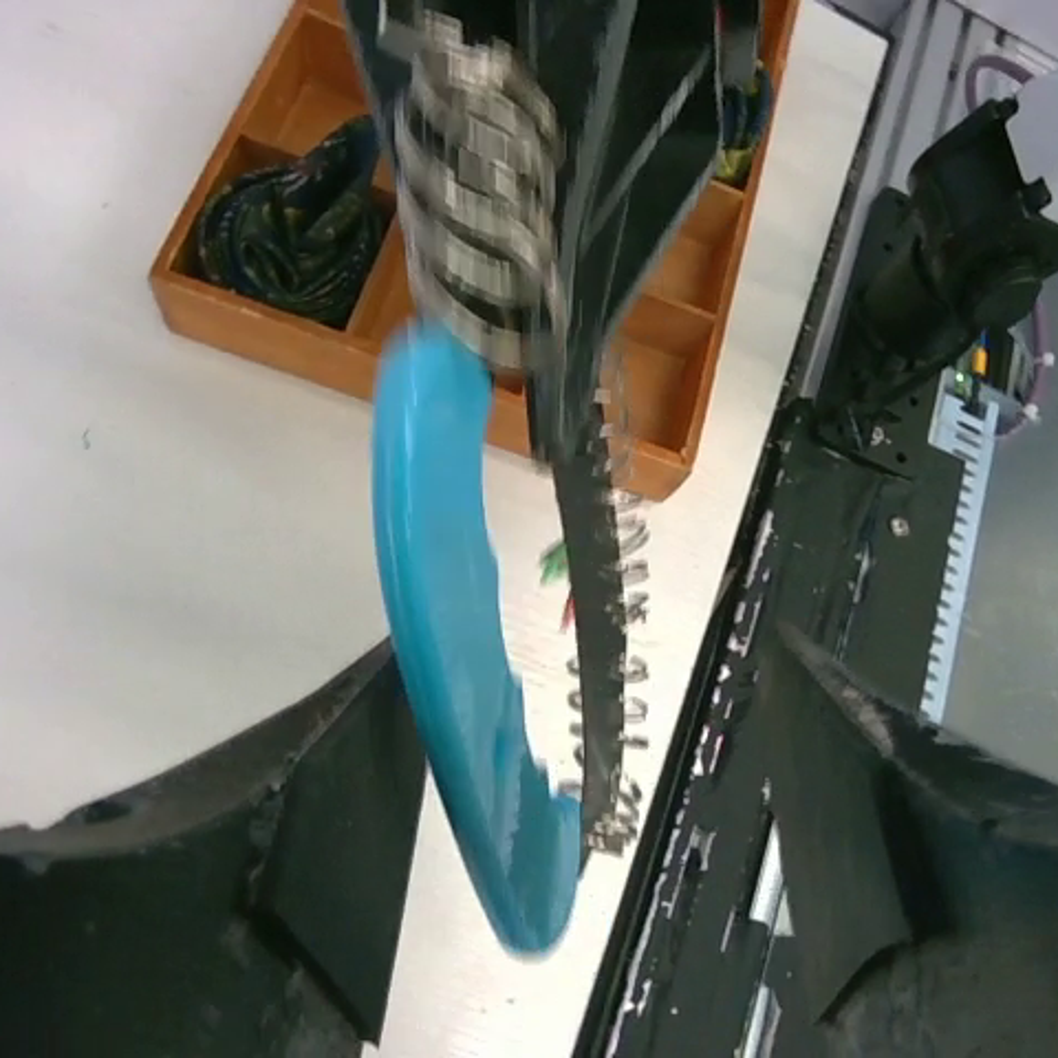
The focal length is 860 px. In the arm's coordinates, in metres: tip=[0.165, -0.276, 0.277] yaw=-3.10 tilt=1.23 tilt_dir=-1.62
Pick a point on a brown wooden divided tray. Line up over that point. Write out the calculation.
Brown wooden divided tray: at (307, 89)
Spot straight below the gripper: (457, 757)
Error right in the image ≈ -0.100 m
Error up in the image ≈ 0.348 m
Image right, in the arm's axes = (cos(yaw), sin(yaw)) = (cos(-3.10), sin(-3.10)) = (-0.999, -0.042)
Image up, in the arm's axes = (-sin(yaw), cos(yaw)) = (0.042, -0.999)
Move = error right × image right + error up × image up = -0.100 × (-0.999, -0.042) + 0.348 × (0.042, -0.999) = (0.115, -0.343) m
Target = tip + move = (0.165, -0.276) + (0.115, -0.343) = (0.280, -0.619) m
Length of the move = √(0.115² + (-0.343)²) = 0.362 m
Already lined up (within 0.02 m)? 0.362 ≥ 0.02, so no
